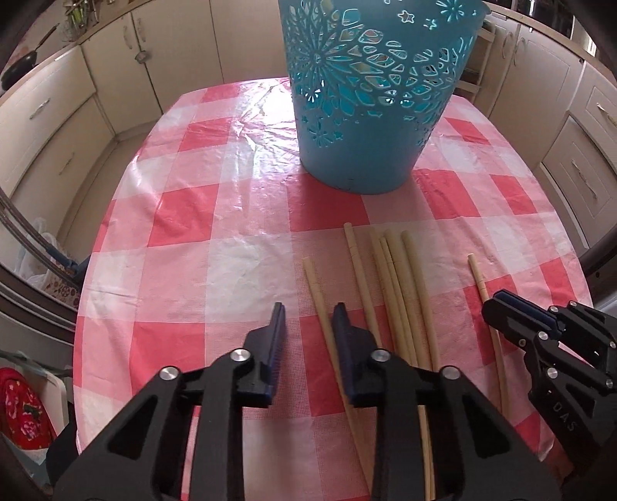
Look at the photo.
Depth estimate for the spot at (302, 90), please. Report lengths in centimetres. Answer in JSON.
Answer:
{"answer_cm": 12.1}
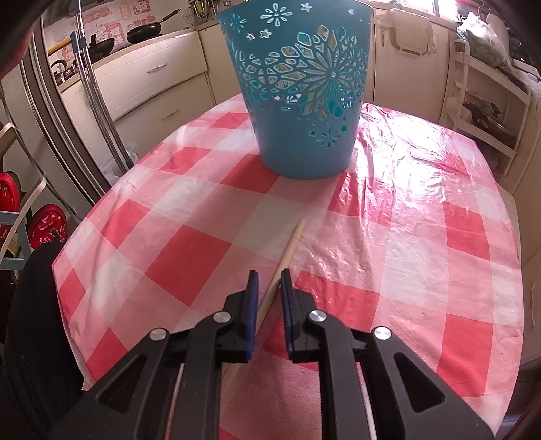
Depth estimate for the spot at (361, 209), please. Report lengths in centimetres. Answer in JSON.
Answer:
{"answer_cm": 15.8}
